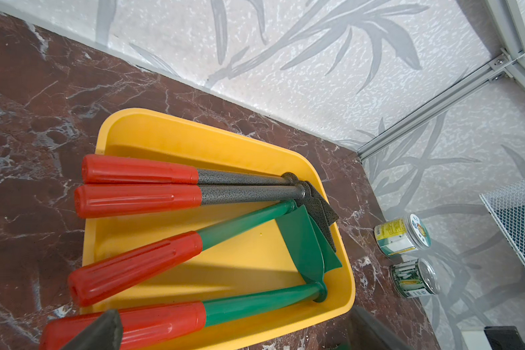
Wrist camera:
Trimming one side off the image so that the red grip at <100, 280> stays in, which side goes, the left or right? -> right
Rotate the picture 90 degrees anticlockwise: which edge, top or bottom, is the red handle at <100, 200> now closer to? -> bottom
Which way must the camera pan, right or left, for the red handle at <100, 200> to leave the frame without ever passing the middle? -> right
